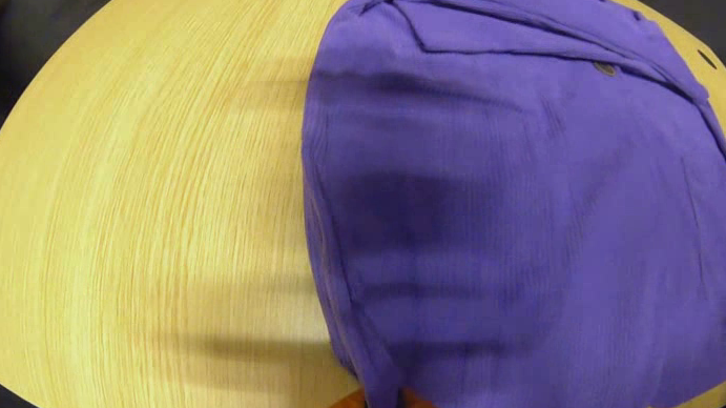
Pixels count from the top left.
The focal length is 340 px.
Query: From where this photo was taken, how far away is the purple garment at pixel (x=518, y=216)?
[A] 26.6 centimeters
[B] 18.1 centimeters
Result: B
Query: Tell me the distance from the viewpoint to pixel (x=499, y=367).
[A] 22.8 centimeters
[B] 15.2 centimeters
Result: B
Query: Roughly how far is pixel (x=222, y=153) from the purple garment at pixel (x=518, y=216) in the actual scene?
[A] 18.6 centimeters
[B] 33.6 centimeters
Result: A
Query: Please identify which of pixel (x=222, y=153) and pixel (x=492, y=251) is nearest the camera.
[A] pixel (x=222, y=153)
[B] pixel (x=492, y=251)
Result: B
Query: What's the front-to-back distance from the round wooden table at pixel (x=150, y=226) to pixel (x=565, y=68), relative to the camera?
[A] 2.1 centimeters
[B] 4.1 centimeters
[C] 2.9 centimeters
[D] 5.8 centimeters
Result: B
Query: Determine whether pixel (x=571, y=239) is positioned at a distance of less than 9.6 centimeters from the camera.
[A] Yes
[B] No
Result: B
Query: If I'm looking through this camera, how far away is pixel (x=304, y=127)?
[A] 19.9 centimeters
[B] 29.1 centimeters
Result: A
